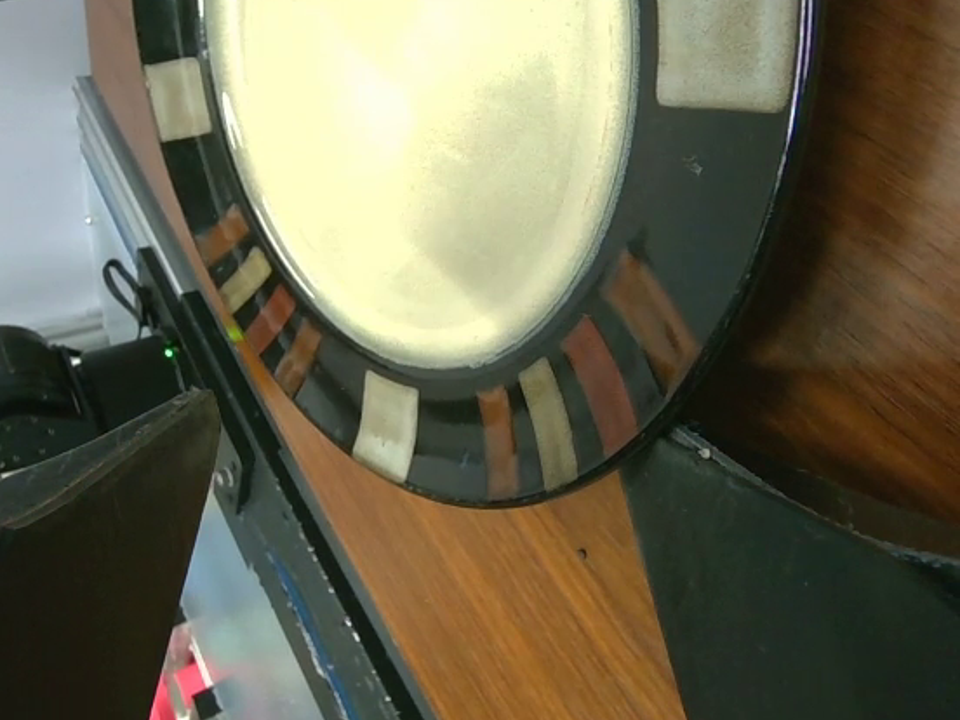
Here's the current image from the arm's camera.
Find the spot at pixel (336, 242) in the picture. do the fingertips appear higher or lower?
lower
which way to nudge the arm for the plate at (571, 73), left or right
right
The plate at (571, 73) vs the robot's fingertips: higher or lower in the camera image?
higher
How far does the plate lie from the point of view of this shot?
13 centimeters
